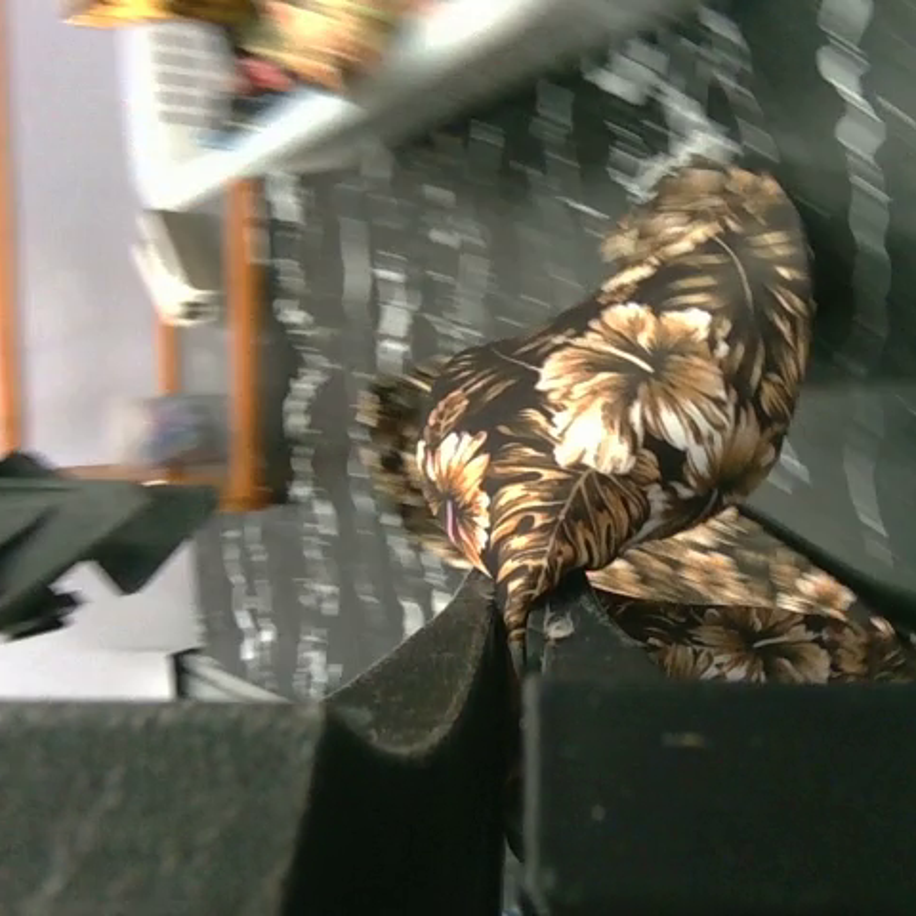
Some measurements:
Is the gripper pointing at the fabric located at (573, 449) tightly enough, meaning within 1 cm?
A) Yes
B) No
B
